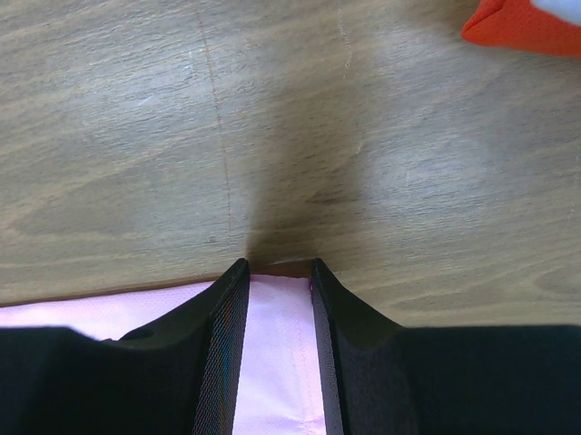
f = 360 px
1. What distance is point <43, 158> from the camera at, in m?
About 0.140 m.
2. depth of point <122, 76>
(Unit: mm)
About 122 mm.
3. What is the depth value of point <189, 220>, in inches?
About 5.8 in.
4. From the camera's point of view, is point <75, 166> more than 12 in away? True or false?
False.
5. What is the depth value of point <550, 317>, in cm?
About 15.5 cm.
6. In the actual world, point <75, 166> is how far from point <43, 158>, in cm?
About 1.3 cm.
